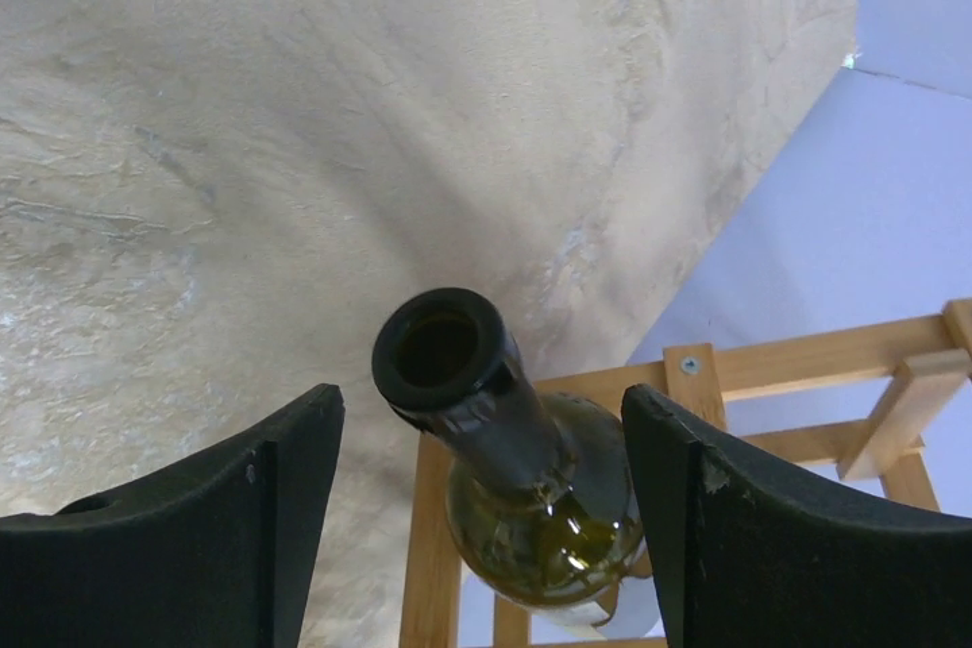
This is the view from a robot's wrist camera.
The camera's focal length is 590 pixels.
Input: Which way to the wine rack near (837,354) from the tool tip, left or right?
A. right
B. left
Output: A.
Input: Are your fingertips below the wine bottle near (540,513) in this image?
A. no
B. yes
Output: A.
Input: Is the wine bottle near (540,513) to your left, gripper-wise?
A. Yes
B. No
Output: B.
